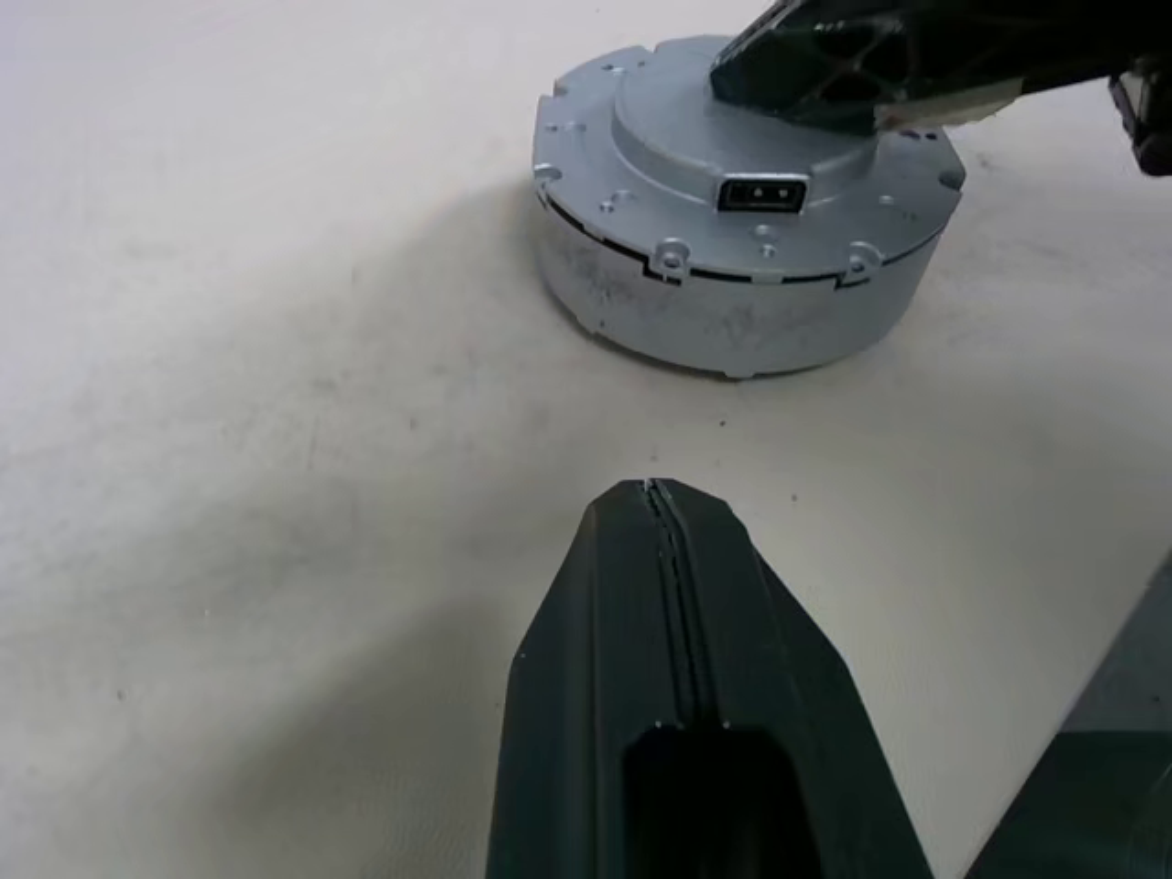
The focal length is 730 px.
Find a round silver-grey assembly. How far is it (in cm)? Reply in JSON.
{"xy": [726, 238], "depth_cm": 13.2}
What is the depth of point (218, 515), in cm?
12.9
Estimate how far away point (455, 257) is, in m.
0.18
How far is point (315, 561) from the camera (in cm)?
12.3
